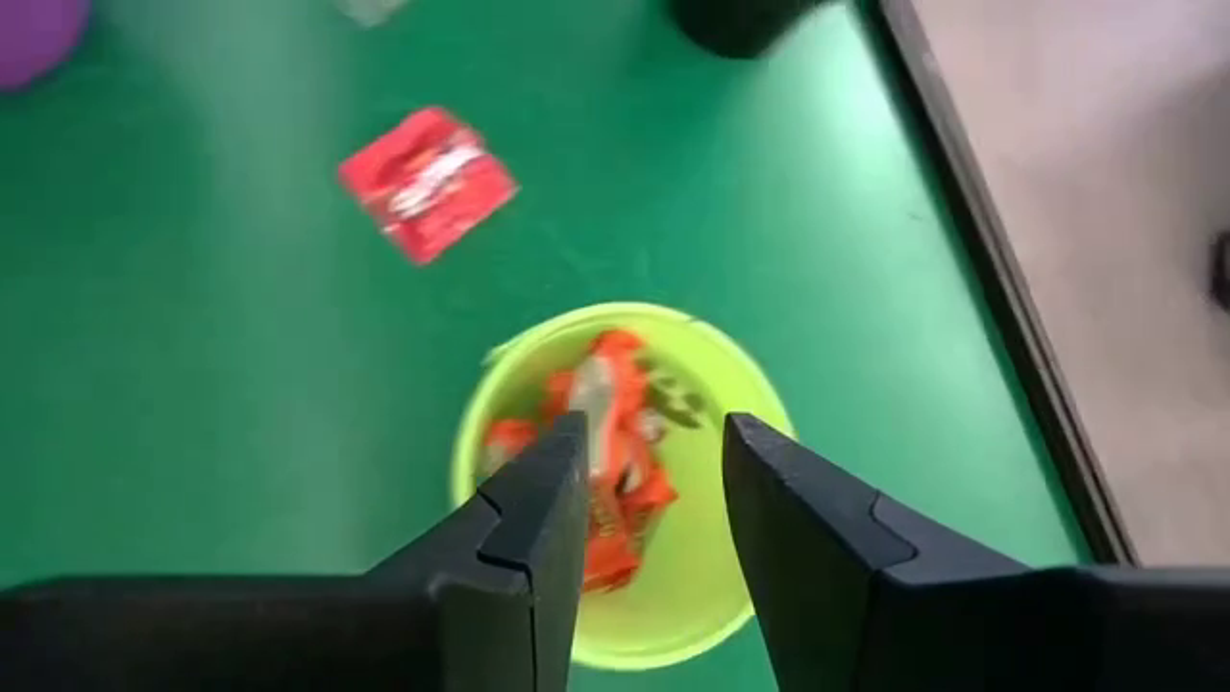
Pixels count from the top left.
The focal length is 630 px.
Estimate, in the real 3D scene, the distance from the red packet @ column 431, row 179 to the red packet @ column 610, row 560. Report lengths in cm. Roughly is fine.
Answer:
24 cm.
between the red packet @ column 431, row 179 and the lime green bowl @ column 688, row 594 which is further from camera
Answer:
The red packet.
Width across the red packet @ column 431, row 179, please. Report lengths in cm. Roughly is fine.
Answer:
8 cm.
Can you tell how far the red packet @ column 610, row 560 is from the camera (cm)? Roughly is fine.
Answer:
32 cm.
